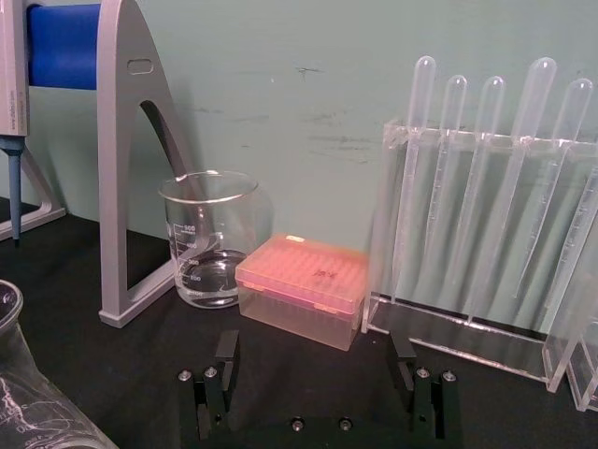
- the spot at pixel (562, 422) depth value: 25.7 cm
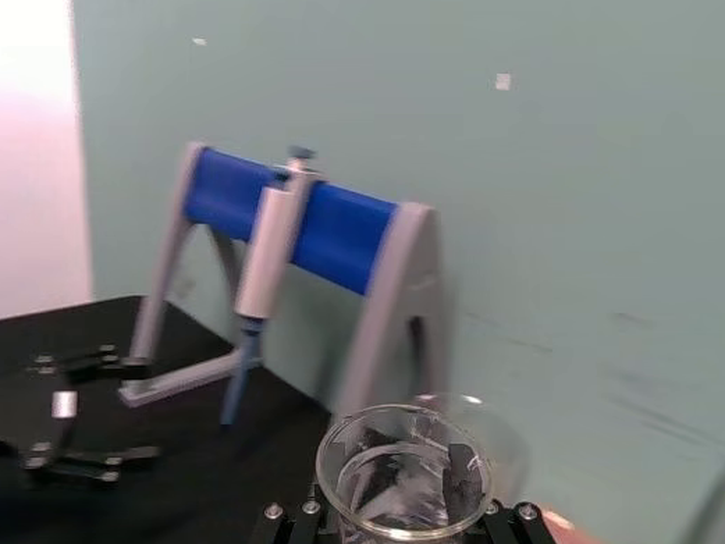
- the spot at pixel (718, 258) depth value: 32.6 cm
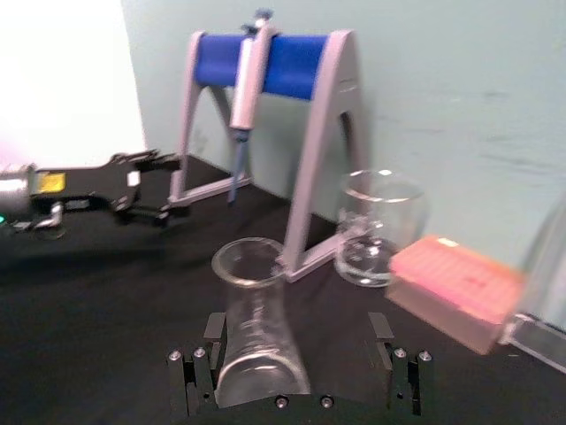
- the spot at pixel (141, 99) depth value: 101.1 cm
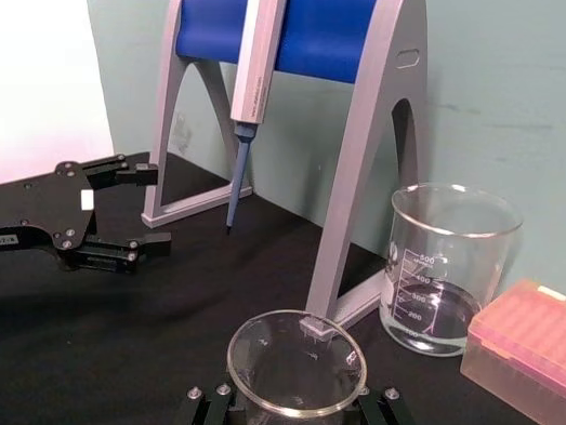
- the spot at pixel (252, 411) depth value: 13.2 cm
